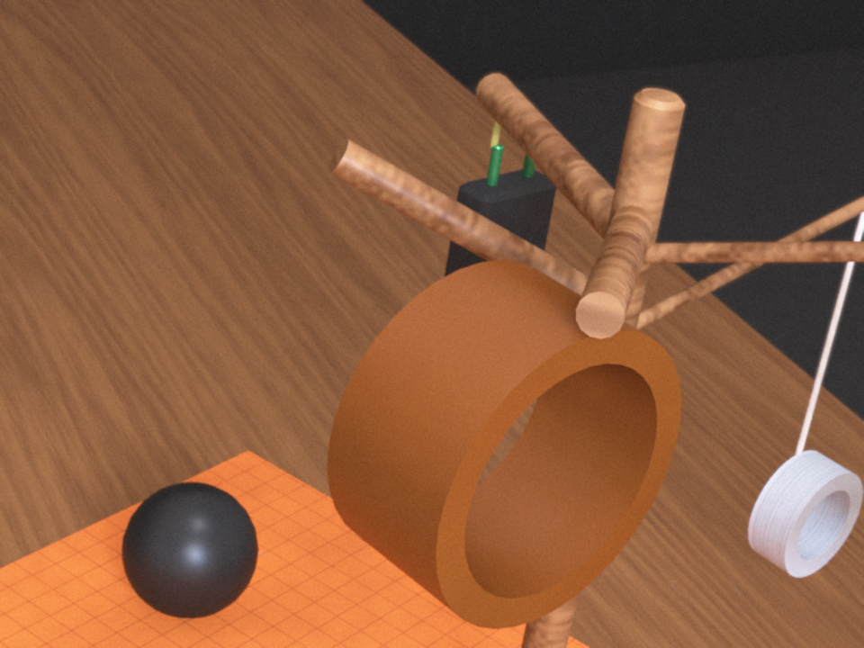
Q1. From the camera, how far is the surface at (352, 68), in mm? Roughly is fine.
A1. 1413 mm.

Q2. depth of the ball located at (190, 550)
(Unit: mm) Roughly is fine.
A2. 743 mm.

Q3. whats closer to the camera the surface at (656, 165) or the surface at (460, 502)
A3. The surface at (460, 502).

Q4. For this image, is the surface at (348, 553) less than 360 mm away from the camera?
A4. No.

Q5. How far away from the viewer does the surface at (136, 580) sit, in mm? Roughly is fine.
A5. 754 mm.

Q6. Farther one, the surface at (782, 501) or the surface at (447, 18)?
A6. The surface at (447, 18).

Q7. If I drew a straight line from the surface at (656, 165) to the ball located at (190, 550), how long would it be, in mm? Roughly is fine.
A7. 276 mm.

